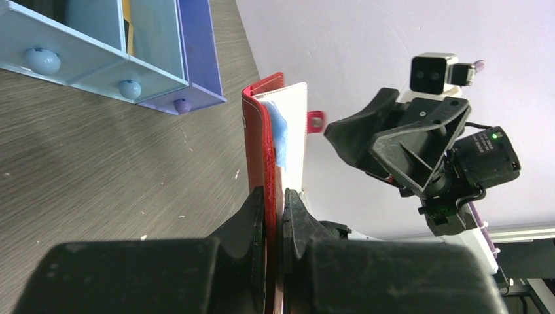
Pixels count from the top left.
How far is point x=506, y=89 from me, looking through this camera?

63 cm

How far is point x=20, y=194 from me, looking through this camera?

20 cm

How far is point x=73, y=228 from me, looking through this camera?

23 cm

How far is point x=537, y=59 from me, looking through this camera?

60 cm

